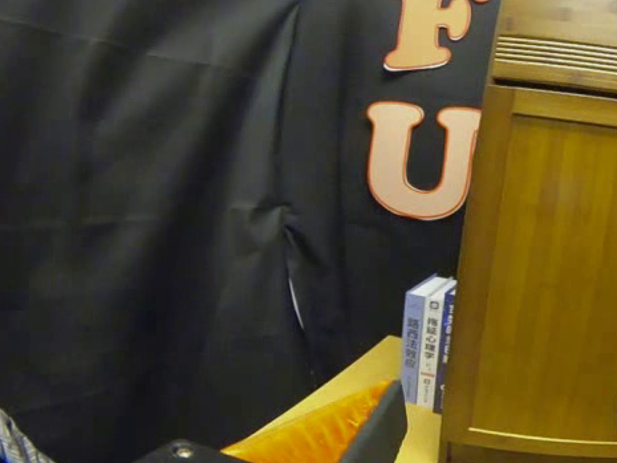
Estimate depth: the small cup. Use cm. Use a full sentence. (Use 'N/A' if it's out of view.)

N/A

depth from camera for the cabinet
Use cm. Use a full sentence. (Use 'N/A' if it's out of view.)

The cabinet has a depth from the camera of 37.7 cm.

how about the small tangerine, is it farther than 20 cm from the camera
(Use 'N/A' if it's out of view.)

N/A

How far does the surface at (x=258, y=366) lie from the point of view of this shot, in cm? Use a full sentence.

The camera sees the surface at (x=258, y=366) at a depth of 121.4 cm.

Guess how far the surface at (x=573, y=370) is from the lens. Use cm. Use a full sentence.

Measured from the camera, the surface at (x=573, y=370) is 40.6 cm away.

